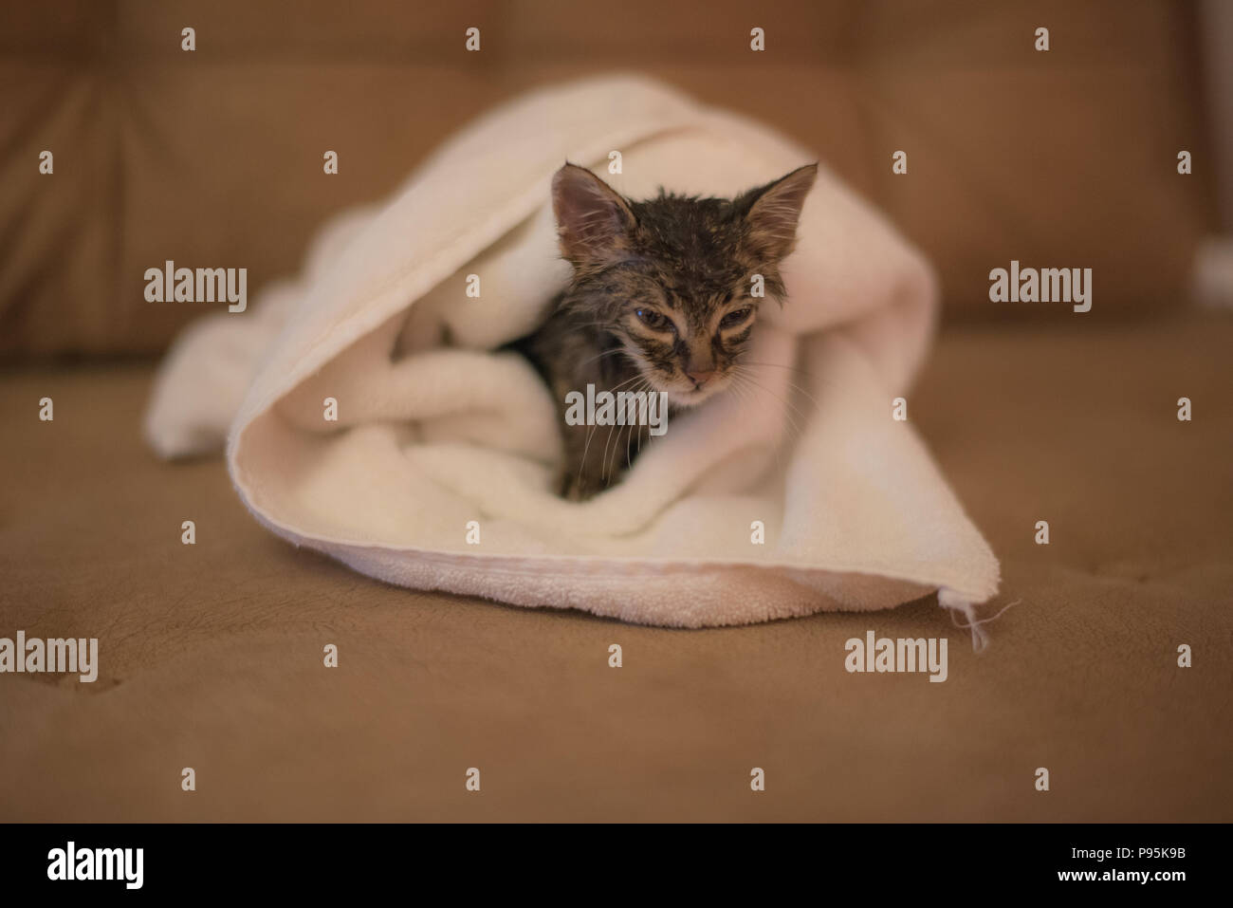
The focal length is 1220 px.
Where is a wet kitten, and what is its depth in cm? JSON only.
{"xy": [654, 303], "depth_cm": 54.0}
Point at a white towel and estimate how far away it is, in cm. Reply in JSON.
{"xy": [498, 422], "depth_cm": 58.1}
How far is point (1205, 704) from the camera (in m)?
0.437
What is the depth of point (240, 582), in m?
0.508
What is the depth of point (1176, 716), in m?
0.431
